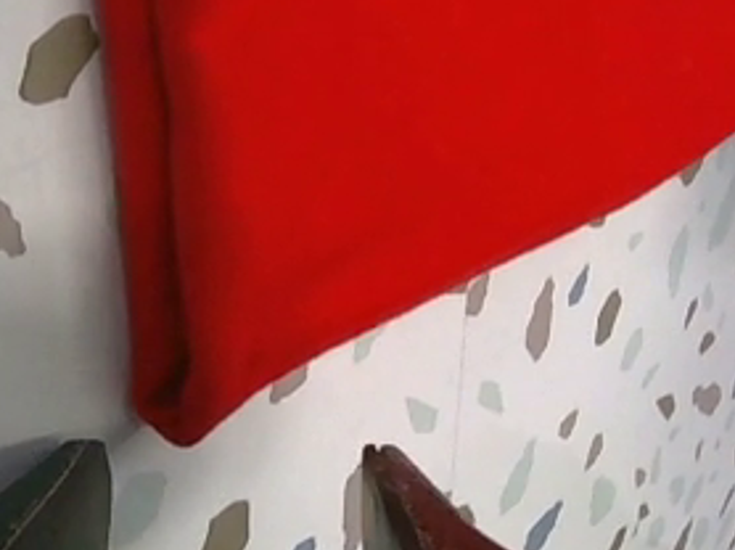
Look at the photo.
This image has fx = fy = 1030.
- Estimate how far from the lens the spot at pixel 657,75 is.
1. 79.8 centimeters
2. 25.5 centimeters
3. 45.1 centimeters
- 2
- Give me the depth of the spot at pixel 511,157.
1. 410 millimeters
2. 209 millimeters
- 2
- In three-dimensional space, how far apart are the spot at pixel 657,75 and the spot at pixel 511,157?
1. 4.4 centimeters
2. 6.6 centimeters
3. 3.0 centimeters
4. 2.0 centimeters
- 2
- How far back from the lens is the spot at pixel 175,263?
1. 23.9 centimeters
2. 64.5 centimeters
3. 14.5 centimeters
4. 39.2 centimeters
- 3
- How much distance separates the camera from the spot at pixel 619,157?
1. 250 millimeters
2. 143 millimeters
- 1
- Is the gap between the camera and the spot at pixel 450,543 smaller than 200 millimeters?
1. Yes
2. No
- 1
